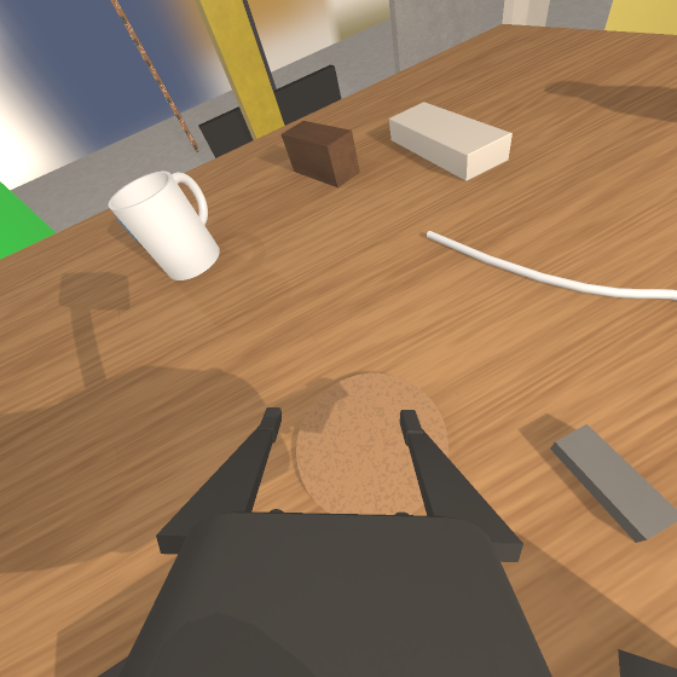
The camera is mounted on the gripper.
[request] What 3D move, in the hand's own frame, puts the fingertips on the mug?
[reply] To touch the mug, the robot must shift its gripper 16.8 cm to the left, 8.9 cm up and 18.9 cm forward.
[request] Looking down the gripper's axis, how far ahead of the tips is the coaster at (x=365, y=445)?
[reply] In the pointing direction, the distance still to close between the jaws and the coaster is 2.1 cm.
[request] What's the along-axis gap between the gripper tips and the block at (x=451, y=139)?
[reply] To be level with the block at (x=451, y=139), the gripper must still advance 25.8 cm.
[request] Along the tool's pointing axis, how far past the tip is the block at (x=322, y=152)?
[reply] The block at (x=322, y=152) lies ahead of the gripper tips, along the gripper axis, by 28.6 cm.
[request] Before approaching the block at (x=451, y=139), how far must I move horizontally and vertically to be lined up?
[reply] Pointing the fingers straight at the block at (x=451, y=139) calls for a shift of 11.5 cm to the right and 17.1 cm up.
[request] How far laterally do the gripper fingers have to travel to be aligned with the block at (x=322, y=152)?
[reply] Taken left-right from the claw, the block at (x=322, y=152) is located 2.4 cm to the left.
